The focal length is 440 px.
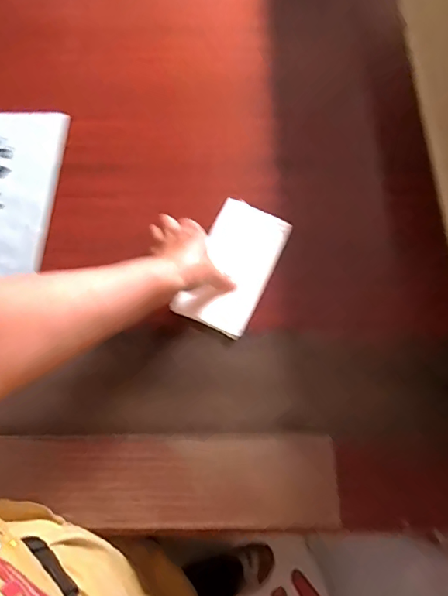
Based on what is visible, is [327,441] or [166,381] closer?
[327,441]

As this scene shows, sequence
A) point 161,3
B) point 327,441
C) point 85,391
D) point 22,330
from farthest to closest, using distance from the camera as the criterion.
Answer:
point 161,3 → point 85,391 → point 327,441 → point 22,330

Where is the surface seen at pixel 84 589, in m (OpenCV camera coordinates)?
(-0.113, 0.235, 0.357)

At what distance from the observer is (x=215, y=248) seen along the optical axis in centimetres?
57.4

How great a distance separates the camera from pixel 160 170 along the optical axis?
0.653 metres

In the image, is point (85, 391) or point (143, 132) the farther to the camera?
point (143, 132)

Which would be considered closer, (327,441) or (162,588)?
(327,441)

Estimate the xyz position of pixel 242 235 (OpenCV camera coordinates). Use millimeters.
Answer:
(25, -83, 586)

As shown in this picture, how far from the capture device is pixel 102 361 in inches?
21.25

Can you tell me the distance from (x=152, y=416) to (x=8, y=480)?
162 millimetres

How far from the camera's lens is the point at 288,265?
0.571 metres

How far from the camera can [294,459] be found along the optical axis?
0.484 m

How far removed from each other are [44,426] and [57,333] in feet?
0.716

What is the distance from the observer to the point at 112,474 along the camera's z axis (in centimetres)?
48.7

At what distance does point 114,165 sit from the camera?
0.656 m

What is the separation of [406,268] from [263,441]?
0.281 m

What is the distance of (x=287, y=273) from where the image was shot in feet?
1.862

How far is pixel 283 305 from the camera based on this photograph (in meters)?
0.554

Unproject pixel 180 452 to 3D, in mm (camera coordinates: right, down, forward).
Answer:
(-48, 174, 498)

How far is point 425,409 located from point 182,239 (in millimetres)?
347

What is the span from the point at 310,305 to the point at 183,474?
248 millimetres

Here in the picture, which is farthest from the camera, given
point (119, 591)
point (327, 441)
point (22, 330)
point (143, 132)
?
point (143, 132)

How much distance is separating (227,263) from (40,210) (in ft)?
0.891
